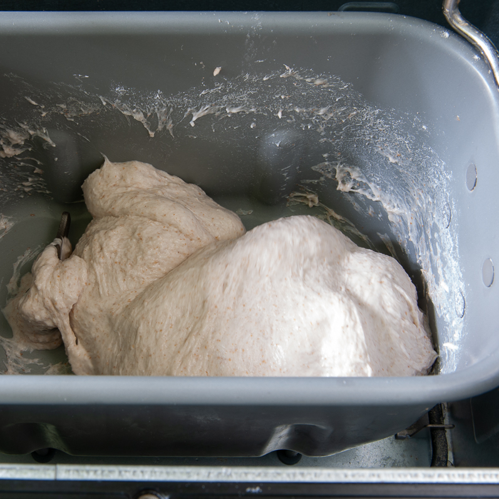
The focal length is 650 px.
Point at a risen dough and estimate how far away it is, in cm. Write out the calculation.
Location: (215, 291)
Edge pixels: (35, 267), (422, 321)
Size in the image = √((422 - 35)² + (321 - 267)²) = 391 px
True size ≈ 13.5 cm
Depth = focal length × true size / size in the image = 650 × 13.5 / 391 = 22.4 cm
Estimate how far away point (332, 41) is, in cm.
22.5
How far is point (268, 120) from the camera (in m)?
0.253
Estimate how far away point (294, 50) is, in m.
0.228
